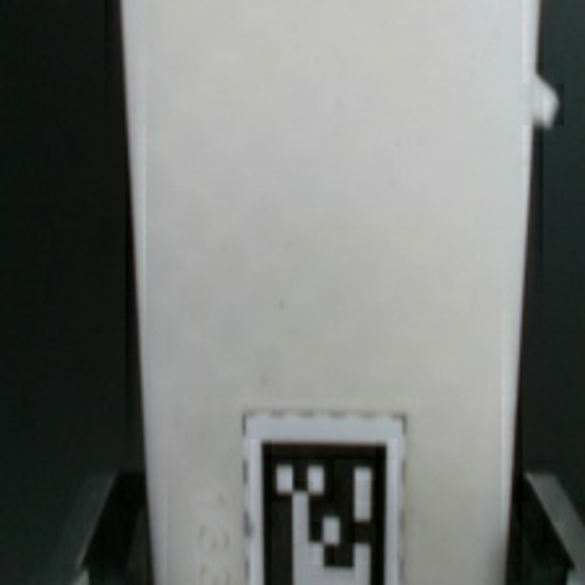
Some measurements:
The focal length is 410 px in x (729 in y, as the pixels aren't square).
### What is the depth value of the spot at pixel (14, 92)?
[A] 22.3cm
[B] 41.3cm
[A] 22.3cm

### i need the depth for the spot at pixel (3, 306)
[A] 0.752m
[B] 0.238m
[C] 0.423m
[B] 0.238m

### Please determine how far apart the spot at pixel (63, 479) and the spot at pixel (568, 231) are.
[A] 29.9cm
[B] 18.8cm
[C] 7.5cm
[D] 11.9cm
[A] 29.9cm

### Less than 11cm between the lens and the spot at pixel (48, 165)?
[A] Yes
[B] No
[B] No

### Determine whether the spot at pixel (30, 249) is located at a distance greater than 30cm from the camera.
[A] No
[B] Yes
[A] No

